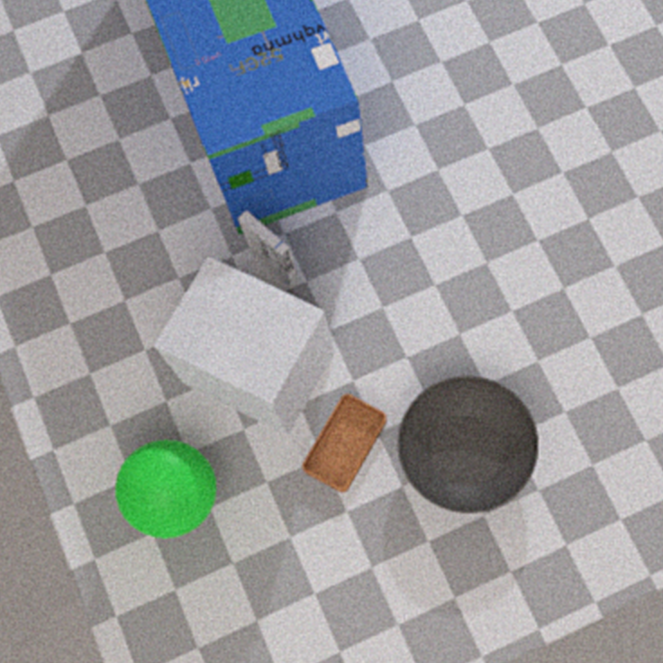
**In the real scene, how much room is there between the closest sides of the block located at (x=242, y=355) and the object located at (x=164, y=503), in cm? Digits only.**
4.2

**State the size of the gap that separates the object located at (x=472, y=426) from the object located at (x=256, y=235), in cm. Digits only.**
13.2

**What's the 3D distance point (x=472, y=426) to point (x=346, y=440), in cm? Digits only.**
9.2

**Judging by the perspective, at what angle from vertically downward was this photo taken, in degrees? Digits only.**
21

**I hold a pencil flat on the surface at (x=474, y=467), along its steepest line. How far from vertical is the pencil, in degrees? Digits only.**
90

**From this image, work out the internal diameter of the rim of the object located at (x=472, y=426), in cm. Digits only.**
9.5

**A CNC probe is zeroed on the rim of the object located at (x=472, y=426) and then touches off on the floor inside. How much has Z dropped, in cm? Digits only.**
2.2

